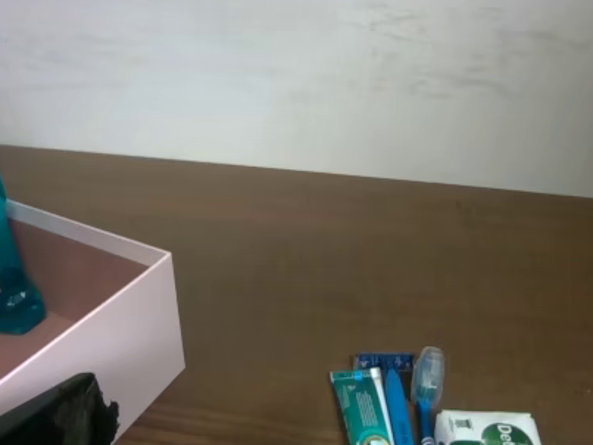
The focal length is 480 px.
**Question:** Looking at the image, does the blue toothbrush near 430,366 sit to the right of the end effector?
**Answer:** yes

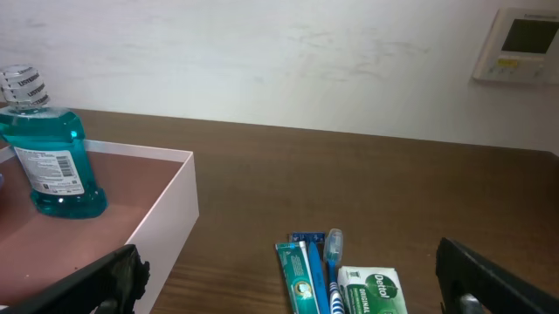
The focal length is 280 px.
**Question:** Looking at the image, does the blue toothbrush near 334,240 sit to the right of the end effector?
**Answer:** yes

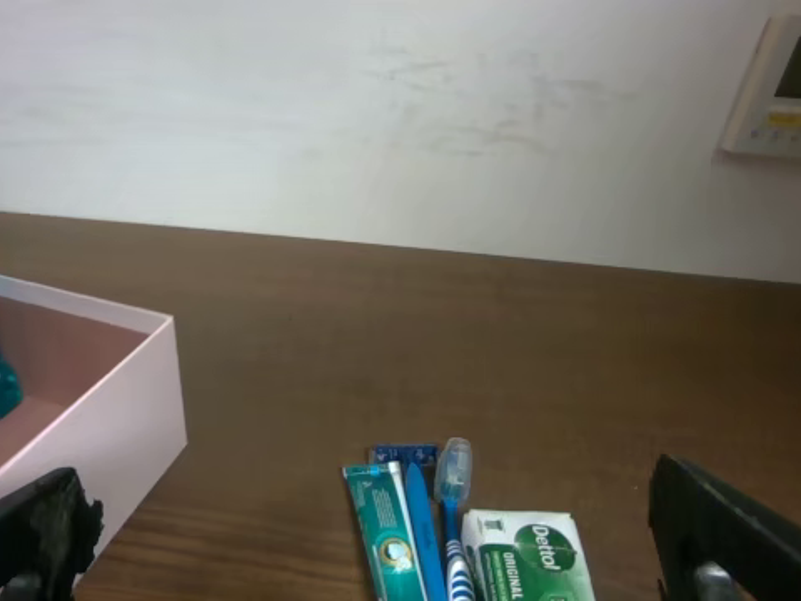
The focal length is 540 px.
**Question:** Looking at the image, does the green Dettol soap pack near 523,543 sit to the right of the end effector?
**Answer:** yes

